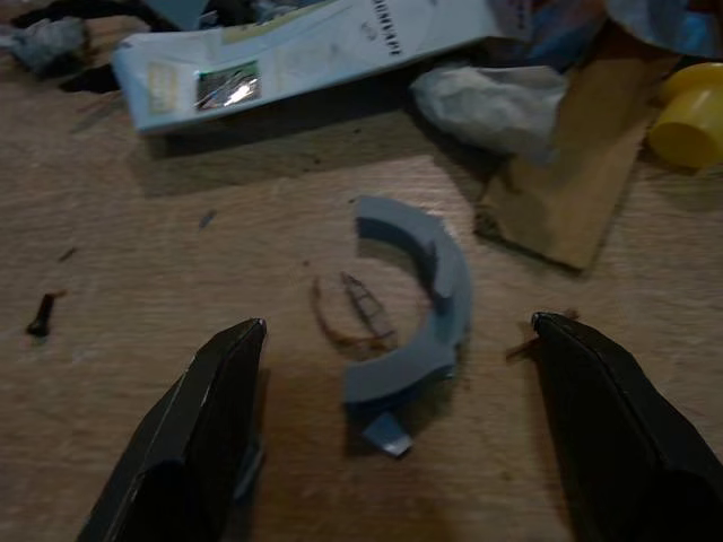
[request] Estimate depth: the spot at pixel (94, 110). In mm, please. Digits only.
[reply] 213
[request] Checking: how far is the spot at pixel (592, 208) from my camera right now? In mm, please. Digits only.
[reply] 128
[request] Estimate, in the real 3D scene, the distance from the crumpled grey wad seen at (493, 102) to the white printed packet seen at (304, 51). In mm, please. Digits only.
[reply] 77
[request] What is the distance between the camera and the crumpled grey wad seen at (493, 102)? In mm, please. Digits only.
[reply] 138
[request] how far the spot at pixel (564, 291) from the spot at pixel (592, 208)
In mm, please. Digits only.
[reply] 29
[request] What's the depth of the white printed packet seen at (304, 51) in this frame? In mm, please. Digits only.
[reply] 172
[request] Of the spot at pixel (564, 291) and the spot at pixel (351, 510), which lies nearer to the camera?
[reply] spot at pixel (351, 510)
